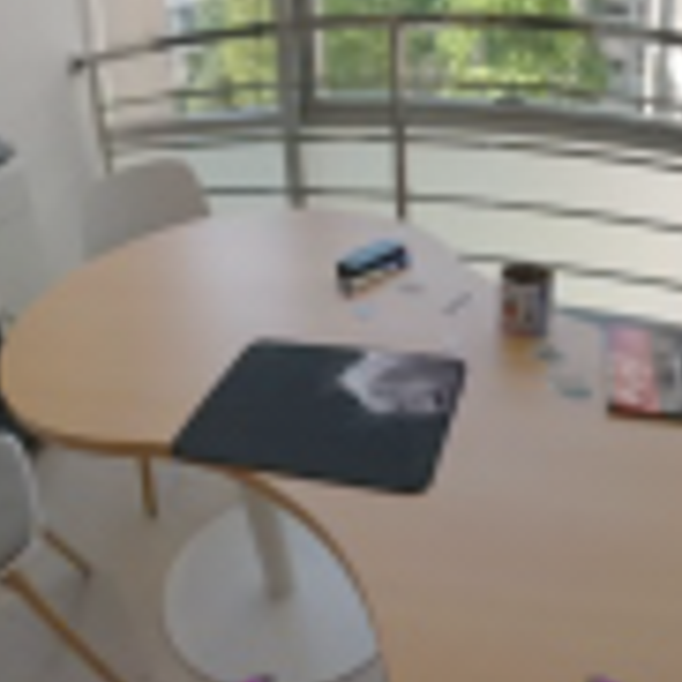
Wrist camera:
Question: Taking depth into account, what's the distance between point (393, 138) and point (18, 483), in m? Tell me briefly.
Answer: Measured point to point, point (393, 138) and point (18, 483) are 1.59 m apart.

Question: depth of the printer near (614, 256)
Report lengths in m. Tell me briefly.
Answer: I can't see the printer here.

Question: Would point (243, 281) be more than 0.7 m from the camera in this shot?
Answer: Yep

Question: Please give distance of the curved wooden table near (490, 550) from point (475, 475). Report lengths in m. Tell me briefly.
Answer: The real-world distance between the curved wooden table near (490, 550) and point (475, 475) is approximately 0.10 m.

